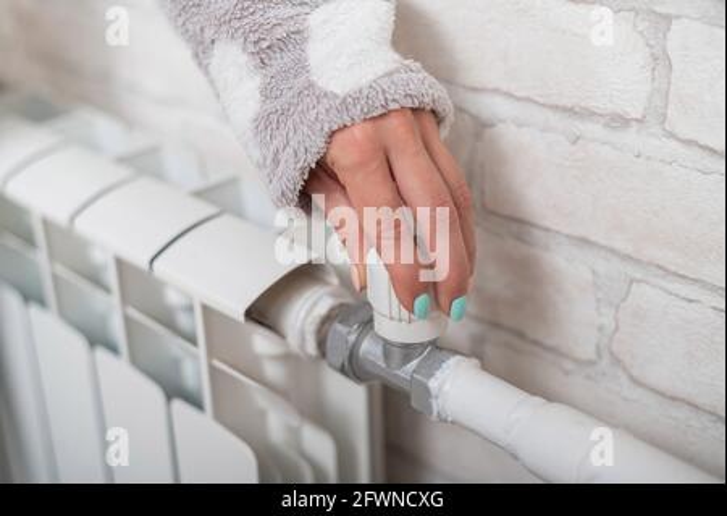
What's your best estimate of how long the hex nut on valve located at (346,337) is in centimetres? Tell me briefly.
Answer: 3 cm or so.
